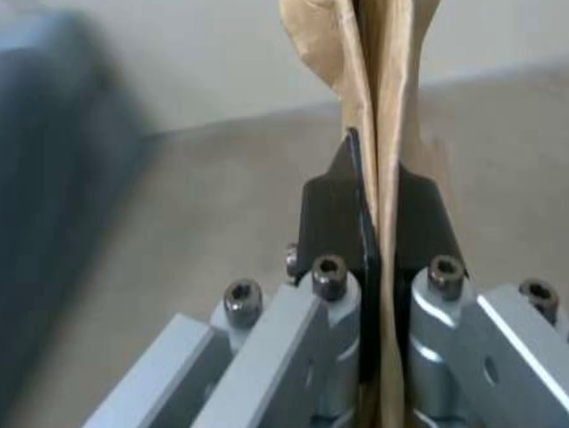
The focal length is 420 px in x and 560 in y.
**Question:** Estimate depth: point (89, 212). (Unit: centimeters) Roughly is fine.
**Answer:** Estimated at 88 cm.

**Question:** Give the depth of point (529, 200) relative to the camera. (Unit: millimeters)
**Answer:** Around 485 mm.

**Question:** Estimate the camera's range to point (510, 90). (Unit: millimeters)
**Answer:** Around 582 mm.

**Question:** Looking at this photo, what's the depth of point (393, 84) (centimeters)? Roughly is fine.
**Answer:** The camera is 11 cm from point (393, 84).

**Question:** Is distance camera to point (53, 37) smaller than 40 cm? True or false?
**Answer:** False.

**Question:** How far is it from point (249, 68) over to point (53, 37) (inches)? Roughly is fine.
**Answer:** They're about 15 in apart.

